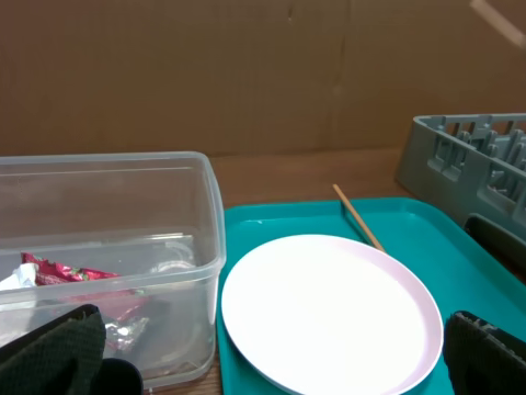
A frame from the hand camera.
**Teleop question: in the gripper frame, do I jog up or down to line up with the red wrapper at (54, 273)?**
Down

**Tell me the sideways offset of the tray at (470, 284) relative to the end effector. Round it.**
20 cm to the right

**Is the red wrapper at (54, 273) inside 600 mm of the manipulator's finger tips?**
Yep

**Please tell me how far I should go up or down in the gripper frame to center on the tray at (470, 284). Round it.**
17 cm down

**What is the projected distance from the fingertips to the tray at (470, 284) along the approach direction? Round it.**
Around 22 cm

